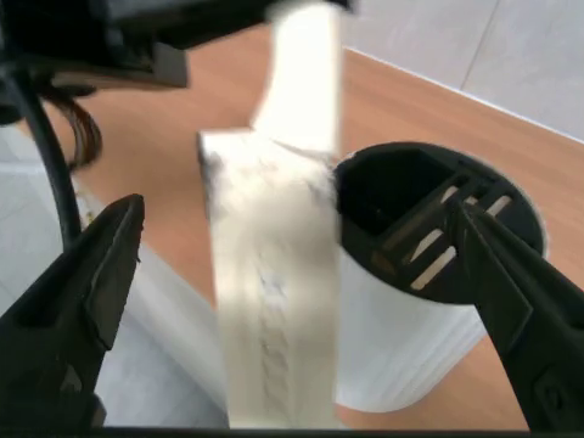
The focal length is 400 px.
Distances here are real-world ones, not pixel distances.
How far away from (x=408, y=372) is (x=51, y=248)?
1.140 m

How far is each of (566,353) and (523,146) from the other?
649 mm

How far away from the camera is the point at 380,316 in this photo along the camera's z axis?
236 millimetres

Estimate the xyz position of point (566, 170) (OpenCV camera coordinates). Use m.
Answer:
(0.392, -0.069, 0.591)

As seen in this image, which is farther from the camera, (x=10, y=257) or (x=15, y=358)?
(x=10, y=257)

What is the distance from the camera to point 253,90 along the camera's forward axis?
0.709 m

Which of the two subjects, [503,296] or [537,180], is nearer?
[503,296]

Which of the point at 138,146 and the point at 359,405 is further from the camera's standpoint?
the point at 138,146

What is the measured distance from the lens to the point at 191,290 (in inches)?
16.85

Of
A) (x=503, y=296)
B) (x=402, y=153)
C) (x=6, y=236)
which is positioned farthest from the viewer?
(x=6, y=236)

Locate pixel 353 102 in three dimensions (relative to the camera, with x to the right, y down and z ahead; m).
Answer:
(0.105, -0.201, 0.696)

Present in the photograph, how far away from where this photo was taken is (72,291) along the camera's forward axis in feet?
0.262

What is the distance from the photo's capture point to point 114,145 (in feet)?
1.929

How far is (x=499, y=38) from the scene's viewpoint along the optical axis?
0.634 m

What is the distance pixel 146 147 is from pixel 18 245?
0.695m

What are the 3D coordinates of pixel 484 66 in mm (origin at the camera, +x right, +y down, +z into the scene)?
(316, -252, 671)

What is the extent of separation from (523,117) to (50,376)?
2.532ft

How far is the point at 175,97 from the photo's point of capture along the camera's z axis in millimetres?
683

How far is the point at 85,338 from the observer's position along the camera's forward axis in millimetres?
80

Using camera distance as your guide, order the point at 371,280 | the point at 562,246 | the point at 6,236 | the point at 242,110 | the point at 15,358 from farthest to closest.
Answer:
1. the point at 6,236
2. the point at 242,110
3. the point at 562,246
4. the point at 371,280
5. the point at 15,358

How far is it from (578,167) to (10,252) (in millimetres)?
1252

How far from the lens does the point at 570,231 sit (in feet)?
1.681

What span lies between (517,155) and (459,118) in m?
0.113
